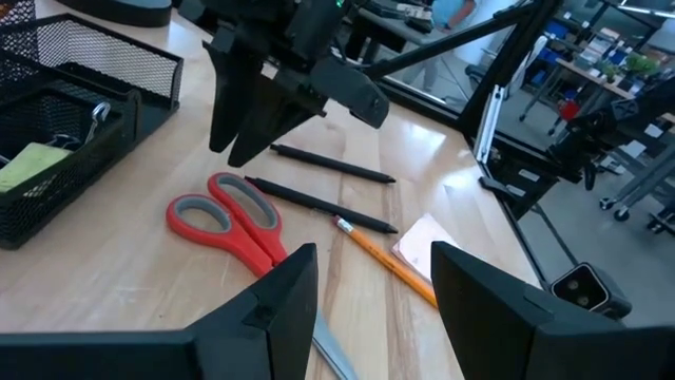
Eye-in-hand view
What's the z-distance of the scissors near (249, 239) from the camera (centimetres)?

Roughly 23.3 centimetres.

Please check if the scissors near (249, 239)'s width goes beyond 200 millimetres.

no

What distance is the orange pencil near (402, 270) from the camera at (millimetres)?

273 millimetres from the camera.

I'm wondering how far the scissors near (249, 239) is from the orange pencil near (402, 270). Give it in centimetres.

~12.2 centimetres

